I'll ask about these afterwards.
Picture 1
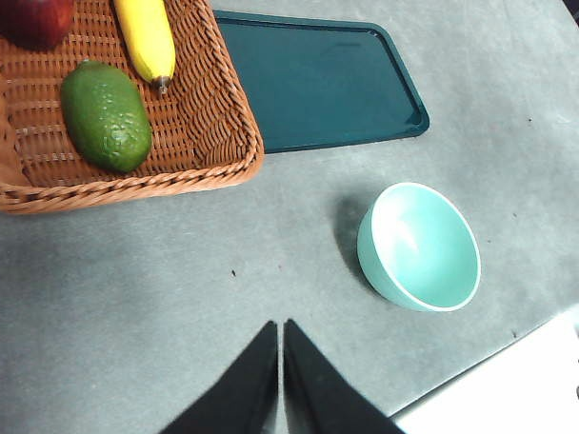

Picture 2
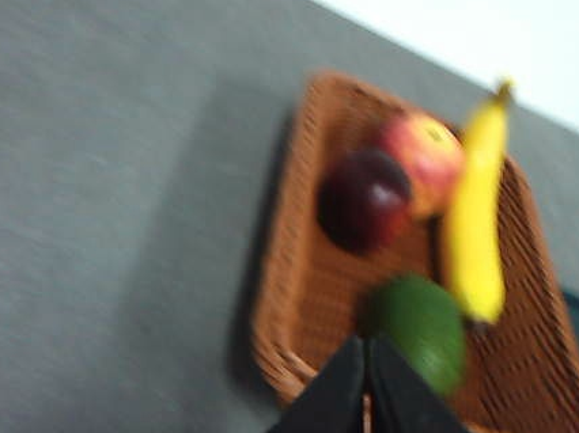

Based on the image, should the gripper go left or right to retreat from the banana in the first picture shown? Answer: right
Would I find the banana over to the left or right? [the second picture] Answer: right
